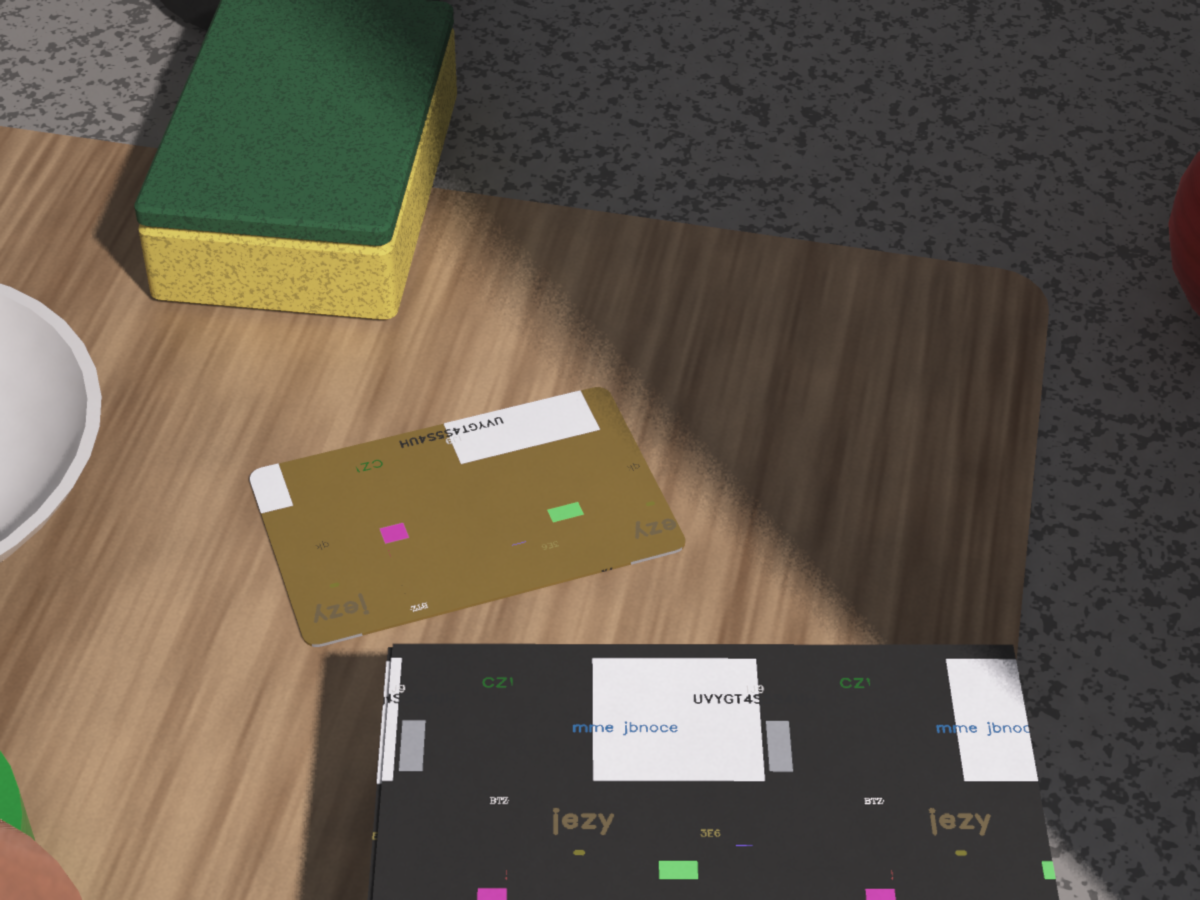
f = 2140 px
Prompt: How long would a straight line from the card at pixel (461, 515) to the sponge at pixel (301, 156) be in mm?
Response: About 103 mm.

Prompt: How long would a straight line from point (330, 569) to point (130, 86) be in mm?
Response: About 189 mm.

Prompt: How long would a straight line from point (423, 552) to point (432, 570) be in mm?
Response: About 6 mm.

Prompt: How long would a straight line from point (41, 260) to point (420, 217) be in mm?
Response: About 95 mm.

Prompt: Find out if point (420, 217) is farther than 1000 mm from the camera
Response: No.

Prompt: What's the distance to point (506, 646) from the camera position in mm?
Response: About 411 mm.

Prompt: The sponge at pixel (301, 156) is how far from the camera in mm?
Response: About 514 mm.

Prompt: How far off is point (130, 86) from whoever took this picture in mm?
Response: About 585 mm.

